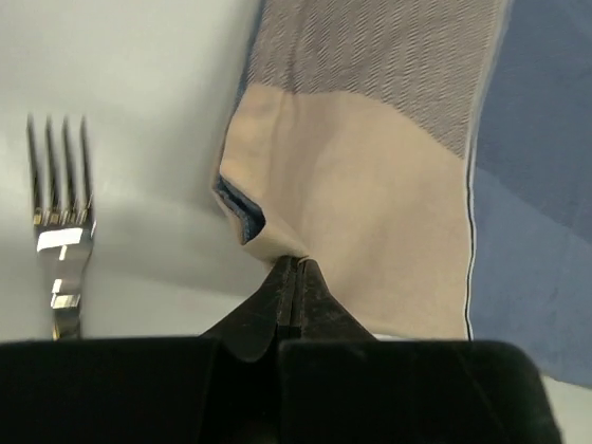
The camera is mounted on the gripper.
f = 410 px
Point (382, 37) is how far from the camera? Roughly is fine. 9 inches.
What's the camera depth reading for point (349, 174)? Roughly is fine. 9 inches.
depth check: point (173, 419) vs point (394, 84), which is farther Point (394, 84).
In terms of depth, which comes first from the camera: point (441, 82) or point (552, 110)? Point (441, 82).
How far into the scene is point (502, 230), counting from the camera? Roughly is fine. 11 inches.
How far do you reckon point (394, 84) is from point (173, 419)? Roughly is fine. 9 inches.
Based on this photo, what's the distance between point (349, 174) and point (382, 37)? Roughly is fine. 3 inches.
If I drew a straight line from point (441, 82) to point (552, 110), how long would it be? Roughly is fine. 5 inches.
